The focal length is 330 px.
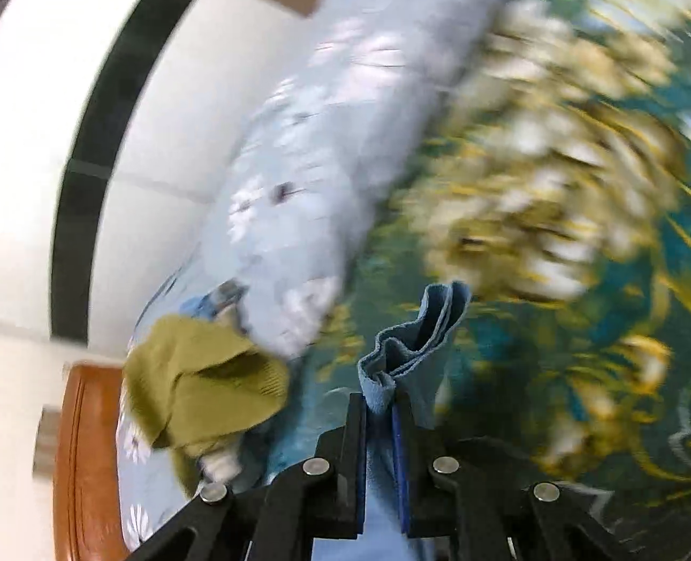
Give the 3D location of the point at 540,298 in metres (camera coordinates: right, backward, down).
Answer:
(0.130, -0.194, 0.009)

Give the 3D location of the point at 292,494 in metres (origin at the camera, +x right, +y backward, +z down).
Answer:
(-0.013, -0.064, 0.049)

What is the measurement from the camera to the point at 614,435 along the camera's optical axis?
126 millimetres

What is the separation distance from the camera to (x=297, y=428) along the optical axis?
399 mm

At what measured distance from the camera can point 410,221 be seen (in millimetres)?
323

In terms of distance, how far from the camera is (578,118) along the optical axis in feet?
0.62

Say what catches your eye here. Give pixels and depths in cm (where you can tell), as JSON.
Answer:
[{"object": "orange-brown wooden headboard", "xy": [83, 485]}, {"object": "olive-green knit sweater", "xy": [203, 373], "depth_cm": 40.4}, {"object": "grey-blue floral duvet", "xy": [321, 138], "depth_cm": 40.4}]

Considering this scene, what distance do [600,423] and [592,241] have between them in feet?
0.38

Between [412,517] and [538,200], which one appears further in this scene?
[538,200]

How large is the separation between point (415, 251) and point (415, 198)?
60mm

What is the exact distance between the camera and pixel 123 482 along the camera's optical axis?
772mm

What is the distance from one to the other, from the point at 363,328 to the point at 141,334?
4.230ft

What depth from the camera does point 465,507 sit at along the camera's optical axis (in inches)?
2.16

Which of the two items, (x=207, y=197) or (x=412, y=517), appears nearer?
(x=412, y=517)

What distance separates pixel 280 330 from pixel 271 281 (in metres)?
0.07

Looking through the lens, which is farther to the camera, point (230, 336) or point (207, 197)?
point (207, 197)

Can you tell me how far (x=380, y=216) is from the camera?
1.160ft

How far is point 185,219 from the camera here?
145.5 centimetres
